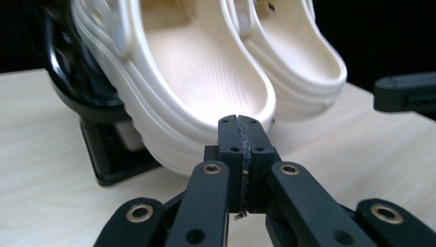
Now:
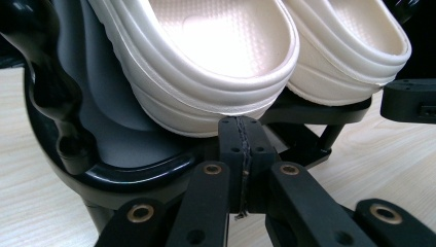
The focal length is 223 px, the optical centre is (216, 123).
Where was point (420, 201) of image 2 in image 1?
[344, 145]
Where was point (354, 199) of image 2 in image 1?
[293, 145]
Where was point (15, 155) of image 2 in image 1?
[24, 130]
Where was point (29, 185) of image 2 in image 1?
[37, 147]
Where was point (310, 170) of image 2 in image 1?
hidden
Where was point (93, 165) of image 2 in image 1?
[88, 92]
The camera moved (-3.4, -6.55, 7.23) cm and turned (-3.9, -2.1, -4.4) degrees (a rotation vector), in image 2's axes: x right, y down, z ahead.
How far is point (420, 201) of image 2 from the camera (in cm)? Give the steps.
In image 1: (344, 145)
Lens distortion: small
Without the rotation = (344, 145) rotated by (3.9, 2.1, 4.4) degrees = (353, 140)
Disparity in x = 353 - 420 = -67 px
Pixels from centre = 353 - 216 = 137 px
Depth = (focal length × move right - pixels from centre × move ahead) / disparity = (223 × (-3.4) - 137 × 7.23) / (-67) = (-758.2 - 990.51) / (-67) = -1748.71 / (-67) = 26.1 cm
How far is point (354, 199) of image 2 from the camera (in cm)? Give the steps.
In image 1: (293, 145)
Lens distortion: small
Without the rotation = (293, 145) rotated by (3.9, 2.1, 4.4) degrees = (300, 136)
Disparity in y = 136 - 199 = -63 px
Pixels from centre = 136 - 123 = 13 px
Depth = (focal length × move down - pixels from centre × move ahead) / disparity = (223 × (-6.55) - 13 × 7.23) / (-63) = (-1460.65 - 93.99) / (-63) = -1554.64 / (-63) = 24.7 cm
